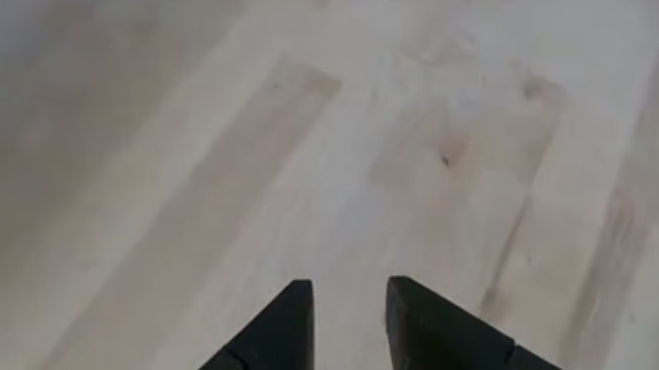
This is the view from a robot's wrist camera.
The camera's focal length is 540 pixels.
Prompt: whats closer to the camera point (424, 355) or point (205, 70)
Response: Point (424, 355).

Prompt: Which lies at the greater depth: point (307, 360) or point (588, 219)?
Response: Point (588, 219).

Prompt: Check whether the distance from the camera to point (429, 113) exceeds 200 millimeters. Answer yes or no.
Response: Yes.

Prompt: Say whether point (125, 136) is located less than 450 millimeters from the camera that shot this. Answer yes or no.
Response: Yes.

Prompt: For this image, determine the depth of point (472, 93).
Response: About 381 millimeters.

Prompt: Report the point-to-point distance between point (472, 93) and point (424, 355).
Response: About 322 millimeters.

